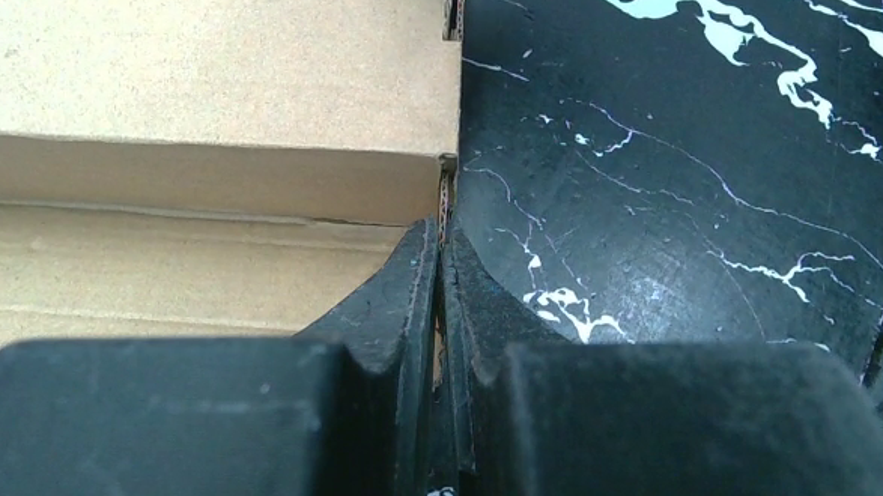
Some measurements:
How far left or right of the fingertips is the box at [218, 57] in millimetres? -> Laterally, the box at [218, 57] lies away from the gripper tips by 53 millimetres to the left.
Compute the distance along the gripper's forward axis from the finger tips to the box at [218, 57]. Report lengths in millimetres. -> The forward offset of the box at [218, 57] from the gripper's fingertips along the tool axis is 29 millimetres.
